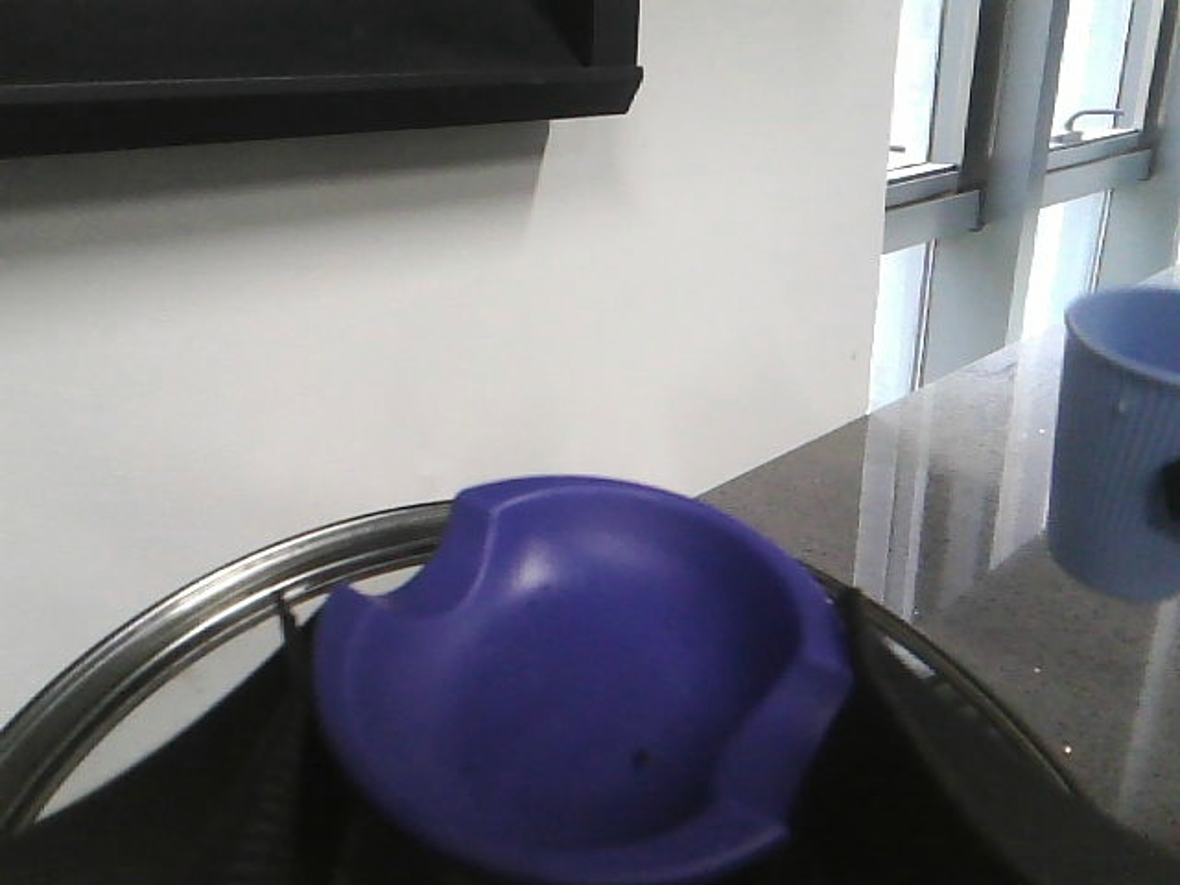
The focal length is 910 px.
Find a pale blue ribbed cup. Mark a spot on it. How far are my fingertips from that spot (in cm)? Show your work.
Where the fingertips would meet: at (587, 664), depth: about 11.6 cm
Pale blue ribbed cup: at (1116, 456), depth: about 34.9 cm
Ahead = object depth - fingertip depth = 34.9 - 11.6 = 23.3 cm
Right of the fingertips: about 20.0 cm
Down from the fingertips: about -1.4 cm
Distance = sqrt(ahead^2 + right^2 + down^2) = sqrt(23.3^2 + 20.0^2 + (-1.4)^2) = 30.7 cm
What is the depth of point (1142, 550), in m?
0.363
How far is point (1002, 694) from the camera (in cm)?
49.1
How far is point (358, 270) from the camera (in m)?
0.461
